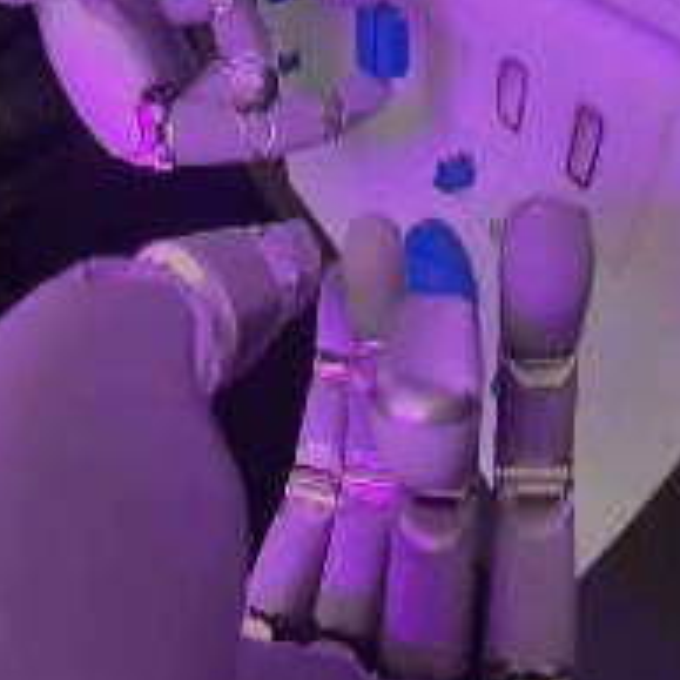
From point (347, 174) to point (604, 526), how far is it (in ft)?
0.816

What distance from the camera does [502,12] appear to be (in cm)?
17.1

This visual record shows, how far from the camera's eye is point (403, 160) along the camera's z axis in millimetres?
277

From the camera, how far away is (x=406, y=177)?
0.923ft

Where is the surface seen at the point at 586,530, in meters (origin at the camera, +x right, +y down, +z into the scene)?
(0.126, 0.072, 0.218)

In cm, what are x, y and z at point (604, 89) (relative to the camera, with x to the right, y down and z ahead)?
(9.2, -6.6, 14.5)

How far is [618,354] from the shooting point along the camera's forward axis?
0.177m

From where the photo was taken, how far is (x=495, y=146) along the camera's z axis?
203 millimetres

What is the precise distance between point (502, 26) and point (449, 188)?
0.068 m

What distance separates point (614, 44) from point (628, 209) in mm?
44

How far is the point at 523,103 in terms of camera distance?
0.178 m

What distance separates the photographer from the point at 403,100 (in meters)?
0.255

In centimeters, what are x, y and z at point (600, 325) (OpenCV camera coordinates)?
(10.6, -0.5, 18.2)

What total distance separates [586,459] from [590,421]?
0.057ft

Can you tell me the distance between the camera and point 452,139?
0.757ft

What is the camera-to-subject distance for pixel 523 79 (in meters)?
0.174
